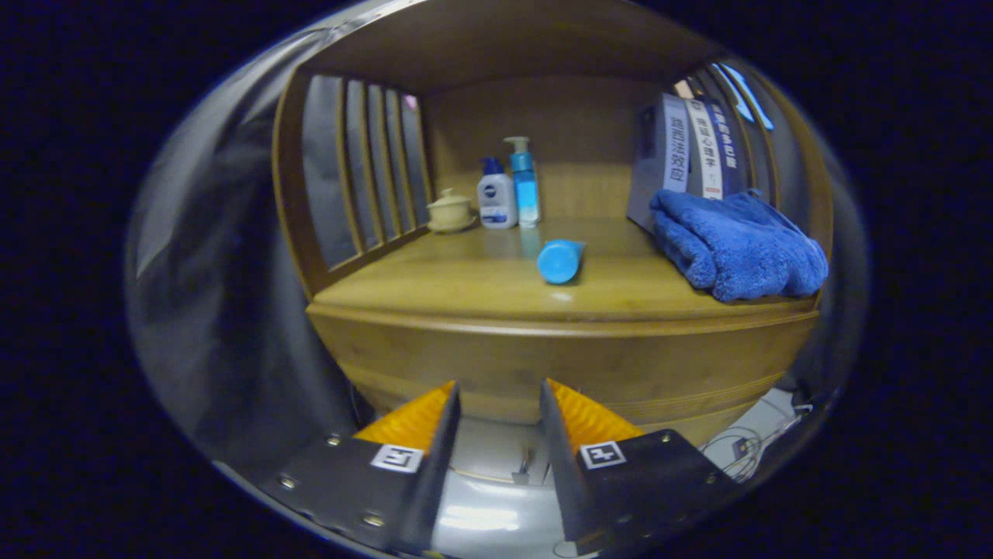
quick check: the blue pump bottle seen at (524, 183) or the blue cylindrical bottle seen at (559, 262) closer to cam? the blue cylindrical bottle
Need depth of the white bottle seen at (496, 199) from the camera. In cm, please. approximately 38.2 cm
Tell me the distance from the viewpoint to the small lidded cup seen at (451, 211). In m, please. approximately 0.396 m
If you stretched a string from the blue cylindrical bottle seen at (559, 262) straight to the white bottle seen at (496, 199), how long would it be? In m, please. approximately 0.248 m
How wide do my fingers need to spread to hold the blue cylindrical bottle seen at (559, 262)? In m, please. approximately 0.033 m
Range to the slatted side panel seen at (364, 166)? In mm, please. approximately 287 mm
